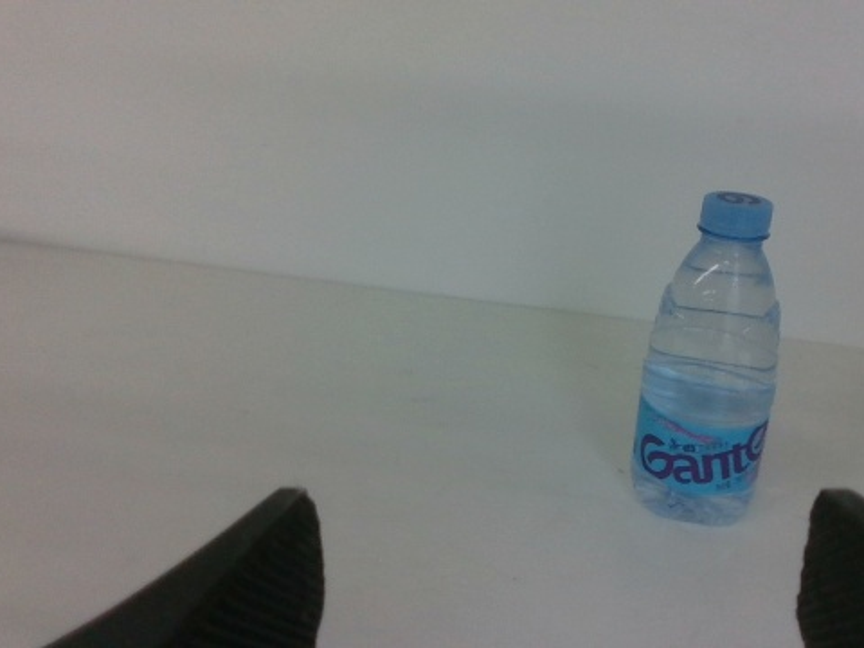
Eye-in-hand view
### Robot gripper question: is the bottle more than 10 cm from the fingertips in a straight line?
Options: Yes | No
Yes

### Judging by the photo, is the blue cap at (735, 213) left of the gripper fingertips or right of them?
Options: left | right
right

